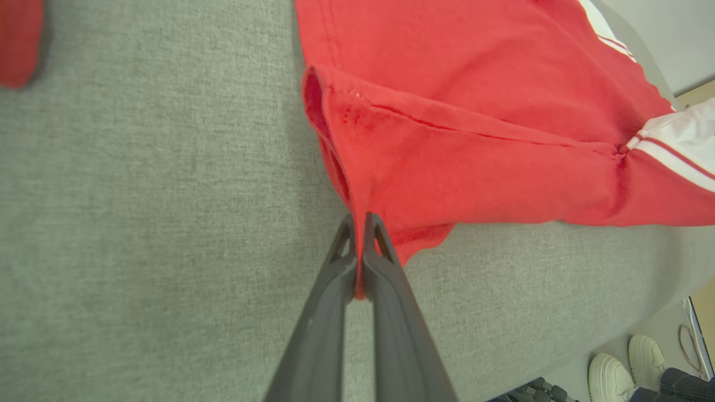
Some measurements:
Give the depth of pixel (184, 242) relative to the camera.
0.097 m
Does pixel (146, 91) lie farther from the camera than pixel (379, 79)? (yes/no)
no
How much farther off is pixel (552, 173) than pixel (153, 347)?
0.076 m
